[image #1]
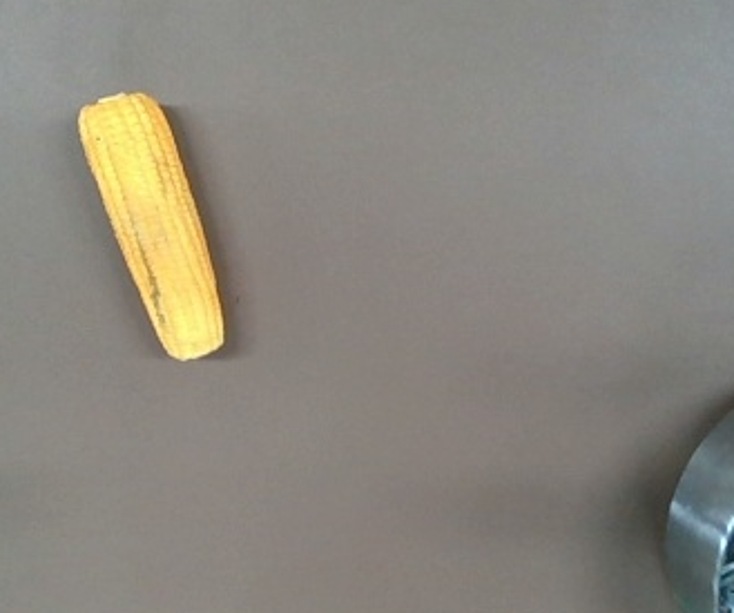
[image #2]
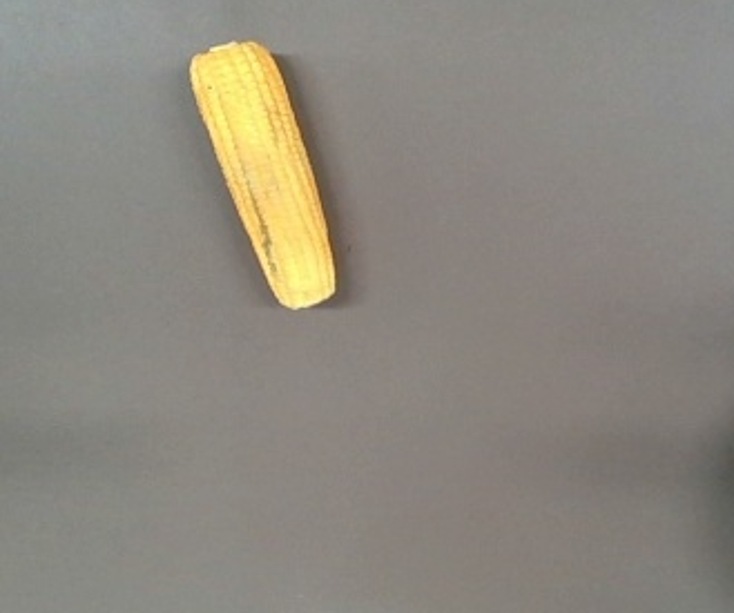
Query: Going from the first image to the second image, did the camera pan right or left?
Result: left
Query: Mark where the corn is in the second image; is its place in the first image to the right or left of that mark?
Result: left
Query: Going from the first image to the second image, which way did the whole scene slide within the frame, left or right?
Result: right
